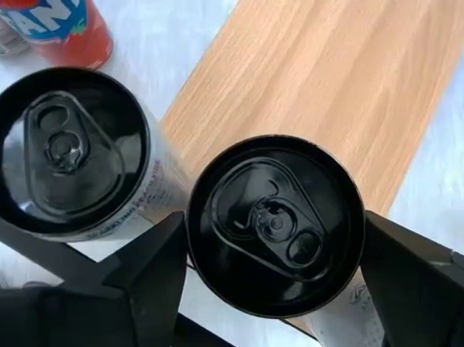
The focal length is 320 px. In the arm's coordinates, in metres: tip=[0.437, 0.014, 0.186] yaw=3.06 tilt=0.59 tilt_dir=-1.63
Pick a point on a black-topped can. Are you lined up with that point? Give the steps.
Black-topped can: at (275, 224)
Spot straight below the gripper: (272, 232)
Offset right in the picture ~ 0.000 m
Offset up in the picture ~ 0.001 m
Picture right, in the arm's axes = (cos(yaw), sin(yaw)) = (cos(3.06), sin(3.06)) = (-0.997, 0.082)
Picture up, in the arm's axes = (-sin(yaw), cos(yaw)) = (-0.082, -0.997)
Move = offset right * picture right + offset up * picture up = 0.000 * (-0.997, 0.082) + 0.001 * (-0.082, -0.997) = (0.000, -0.001) m
New position = tip + move = (0.437, 0.014) + (0.000, -0.001) = (0.437, 0.013) m
Length of the move = sqrt(0.000**2 + (-0.001)**2) = 0.001 m
Lined up (within 0.02 m)? 0.001 < 0.02, so yes
